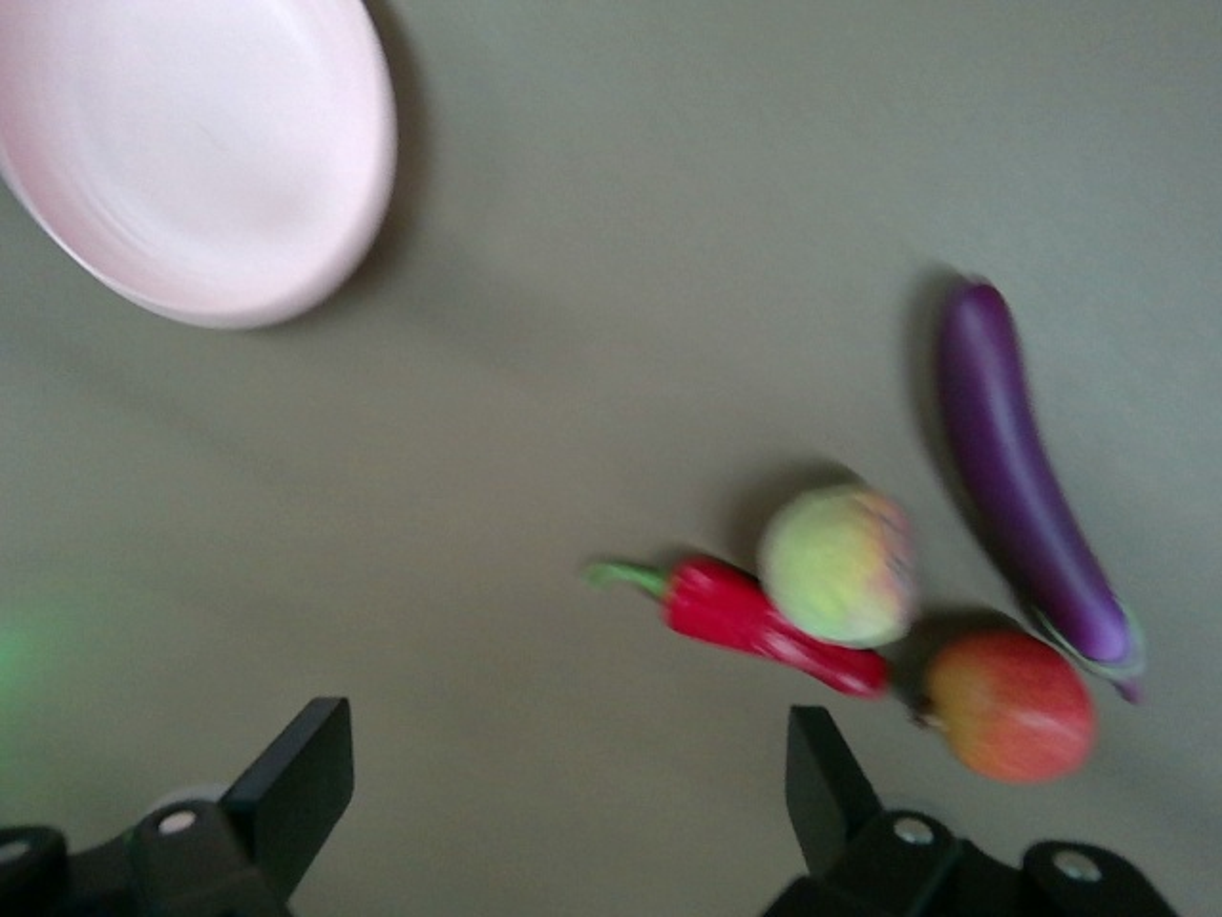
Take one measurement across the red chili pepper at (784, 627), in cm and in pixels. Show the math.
Physical size ~ 16.6 cm
Edges: (607, 563), (887, 665)
Apparent size = sqrt((887 - 607)**2 + (665 - 563)**2) = 298 px
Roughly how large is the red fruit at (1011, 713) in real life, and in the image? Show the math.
Physical size ~ 7.5 cm
Edges: (1011, 631), (1011, 780)
Apparent size = 780 - 631 = 149 px
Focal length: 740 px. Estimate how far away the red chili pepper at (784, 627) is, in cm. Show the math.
Distance from the camera = focal length * physical size / apparent size = 740 * 16.6 / 298 = 41.2 cm
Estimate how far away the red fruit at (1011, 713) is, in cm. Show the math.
Distance from the camera = focal length * physical size / apparent size = 740 * 7.5 / 149 = 37.2 cm
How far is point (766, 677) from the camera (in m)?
0.44
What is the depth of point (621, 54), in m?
0.33
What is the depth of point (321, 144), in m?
0.35
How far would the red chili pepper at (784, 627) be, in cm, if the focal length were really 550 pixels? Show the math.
Distance from the camera = focal length * physical size / apparent size = 550 * 16.6 / 298 = 30.6 cm
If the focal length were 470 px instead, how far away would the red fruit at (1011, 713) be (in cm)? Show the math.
Distance from the camera = focal length * physical size / apparent size = 470 * 7.5 / 149 = 23.7 cm
